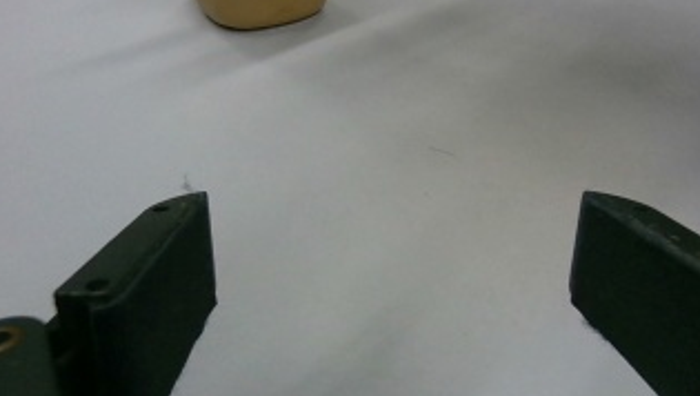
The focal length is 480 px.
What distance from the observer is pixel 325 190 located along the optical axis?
0.700 feet

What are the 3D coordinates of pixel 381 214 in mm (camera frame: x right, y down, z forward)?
(13, 7, 208)

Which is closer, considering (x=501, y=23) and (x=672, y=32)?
(x=501, y=23)

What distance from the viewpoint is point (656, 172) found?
246 mm

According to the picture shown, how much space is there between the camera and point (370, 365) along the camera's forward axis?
0.164 metres

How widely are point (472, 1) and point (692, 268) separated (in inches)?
12.68

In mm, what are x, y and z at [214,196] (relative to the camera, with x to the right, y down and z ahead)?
(-57, -1, 205)

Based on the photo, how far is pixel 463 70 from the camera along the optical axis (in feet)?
0.943

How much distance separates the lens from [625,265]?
84mm

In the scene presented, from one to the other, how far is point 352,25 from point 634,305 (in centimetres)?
26.4

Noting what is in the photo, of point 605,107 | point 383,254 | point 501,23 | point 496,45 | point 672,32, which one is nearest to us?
point 383,254

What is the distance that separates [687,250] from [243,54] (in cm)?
24.7

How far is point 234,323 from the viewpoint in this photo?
16.9 cm

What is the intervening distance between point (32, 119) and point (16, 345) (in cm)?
20.0

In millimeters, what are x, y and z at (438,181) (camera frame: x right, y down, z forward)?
(42, -8, 225)

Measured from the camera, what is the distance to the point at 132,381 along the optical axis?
6.7 cm

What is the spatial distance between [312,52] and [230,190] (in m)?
0.116

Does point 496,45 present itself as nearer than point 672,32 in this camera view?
Yes

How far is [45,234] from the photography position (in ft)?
0.603

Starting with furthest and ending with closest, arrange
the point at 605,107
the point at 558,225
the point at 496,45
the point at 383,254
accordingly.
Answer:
the point at 496,45 > the point at 605,107 > the point at 558,225 > the point at 383,254

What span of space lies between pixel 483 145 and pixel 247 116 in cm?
12.0

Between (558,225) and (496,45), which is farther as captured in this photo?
(496,45)

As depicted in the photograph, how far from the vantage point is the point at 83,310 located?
64mm
